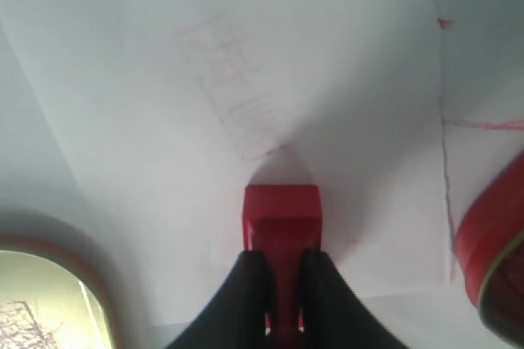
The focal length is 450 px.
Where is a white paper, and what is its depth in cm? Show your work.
Position in the image: (187, 80)
Endpoints: (59, 143), (439, 126)
Apparent size = √((439 - 59)² + (143 - 126)²) = 380 px
Real size ≈ 10.1 cm
Depth = focal length × real size / apparent size = 450 × 10.1 / 380 = 12.0 cm
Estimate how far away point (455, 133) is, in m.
0.120
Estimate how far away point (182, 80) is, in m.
0.113
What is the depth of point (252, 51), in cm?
10.9
